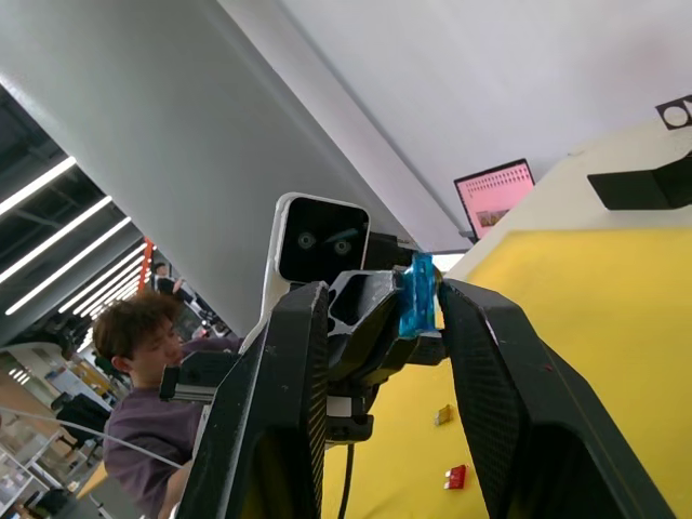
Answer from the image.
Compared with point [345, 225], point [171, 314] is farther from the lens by 88 cm.
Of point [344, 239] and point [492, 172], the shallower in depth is point [344, 239].
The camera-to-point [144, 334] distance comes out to 102 cm.
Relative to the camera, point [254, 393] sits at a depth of 6 cm.
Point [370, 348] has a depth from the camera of 12 cm.
